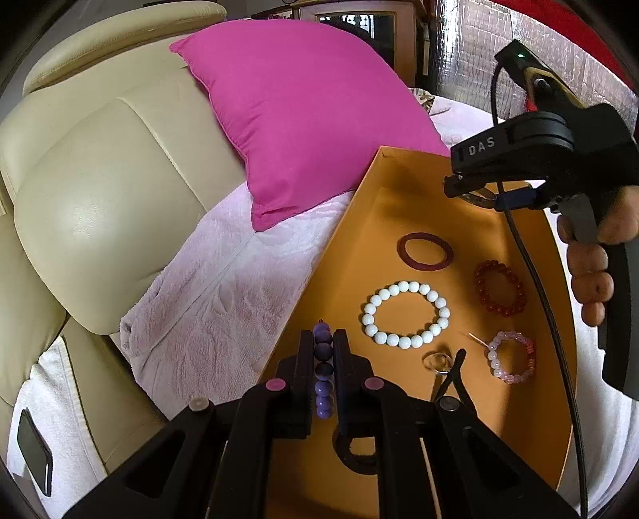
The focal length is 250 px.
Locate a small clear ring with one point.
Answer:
(437, 361)

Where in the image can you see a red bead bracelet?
(499, 288)

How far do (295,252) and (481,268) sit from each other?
19.0 cm

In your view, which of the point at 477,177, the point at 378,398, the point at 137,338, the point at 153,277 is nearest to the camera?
the point at 378,398

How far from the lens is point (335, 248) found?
0.597 feet

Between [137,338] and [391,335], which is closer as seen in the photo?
[391,335]

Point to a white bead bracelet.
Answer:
(406,313)

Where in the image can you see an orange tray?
(550, 451)

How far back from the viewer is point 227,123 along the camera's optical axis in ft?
0.787

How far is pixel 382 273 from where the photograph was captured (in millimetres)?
215

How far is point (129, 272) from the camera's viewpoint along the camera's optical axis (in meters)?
0.225

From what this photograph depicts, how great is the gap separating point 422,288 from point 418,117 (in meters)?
0.315

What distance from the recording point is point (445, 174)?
0.251m

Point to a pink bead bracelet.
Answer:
[511,357]

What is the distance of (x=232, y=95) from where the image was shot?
21.8 centimetres

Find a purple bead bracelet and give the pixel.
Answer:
(322, 374)

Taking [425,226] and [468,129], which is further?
[468,129]

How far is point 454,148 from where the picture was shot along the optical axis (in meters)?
0.128

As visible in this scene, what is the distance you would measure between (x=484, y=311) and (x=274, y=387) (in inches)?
7.38

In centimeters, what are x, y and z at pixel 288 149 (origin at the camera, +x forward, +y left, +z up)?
(23.7, 3.2, 13.3)

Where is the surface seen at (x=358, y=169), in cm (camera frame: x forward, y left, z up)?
(28.1, -4.9, 12.8)

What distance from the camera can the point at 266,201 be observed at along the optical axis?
27.0 cm

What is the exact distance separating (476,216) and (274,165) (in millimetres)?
246
